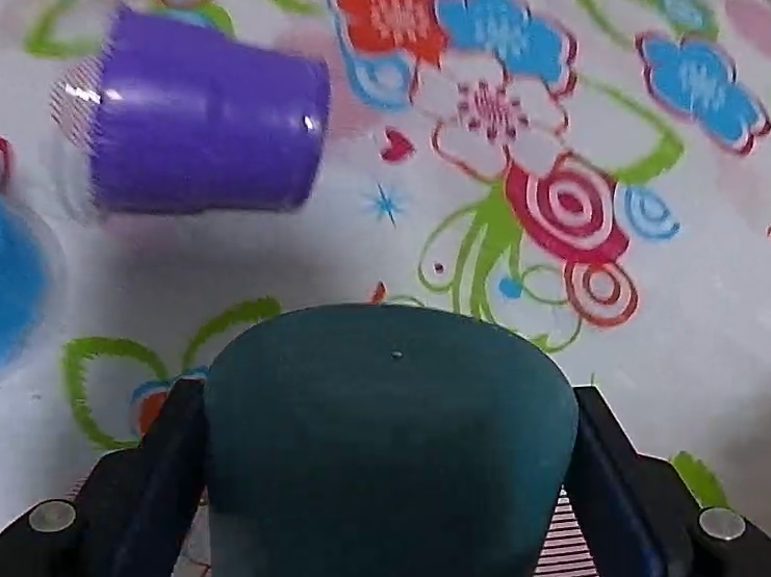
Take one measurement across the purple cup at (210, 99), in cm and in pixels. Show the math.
Real span: about 5.8 cm
Opposite edges: (197, 211), (218, 33)
Span in pixels = sqrt((218 - 197)^2 + (211 - 33)^2) = 179 px
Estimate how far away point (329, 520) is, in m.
0.084
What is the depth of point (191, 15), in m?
0.280
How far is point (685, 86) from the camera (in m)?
0.302
